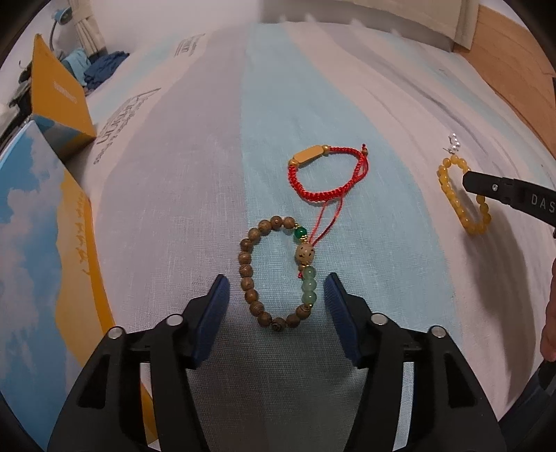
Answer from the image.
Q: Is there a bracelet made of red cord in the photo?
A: Yes, there is one.
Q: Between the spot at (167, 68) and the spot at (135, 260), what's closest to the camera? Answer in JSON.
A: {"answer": "spot at (135, 260)"}
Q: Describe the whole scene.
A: Several bracelets lie on a surface covered with striped fabric in grey, pale blue and cream. A dark gripper's fingers are positioned around a brown and green beaded bracelet, with a red cord bracelet just beyond it. On the right, another dark gripper is at a yellowish beaded bracelet, and a blue and yellow object stands at the left edge.
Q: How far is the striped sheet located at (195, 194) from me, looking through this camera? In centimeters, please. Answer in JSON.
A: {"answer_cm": 15.7}
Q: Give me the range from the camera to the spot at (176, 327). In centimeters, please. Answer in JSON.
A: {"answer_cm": 6.8}
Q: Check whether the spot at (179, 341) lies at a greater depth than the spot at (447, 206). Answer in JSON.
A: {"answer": false}
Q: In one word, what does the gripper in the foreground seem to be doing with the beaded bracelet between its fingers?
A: Grasping
